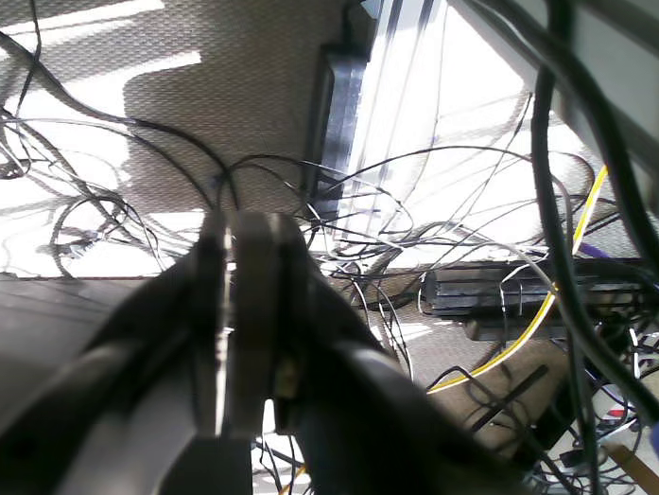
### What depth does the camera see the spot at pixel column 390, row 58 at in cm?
62.4 centimetres.

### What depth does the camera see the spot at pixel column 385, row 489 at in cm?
6.8 centimetres.

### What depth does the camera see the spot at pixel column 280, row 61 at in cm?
61.5 centimetres.

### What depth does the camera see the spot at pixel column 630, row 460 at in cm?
129.4 centimetres.

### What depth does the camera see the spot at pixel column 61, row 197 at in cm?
69.0 centimetres.

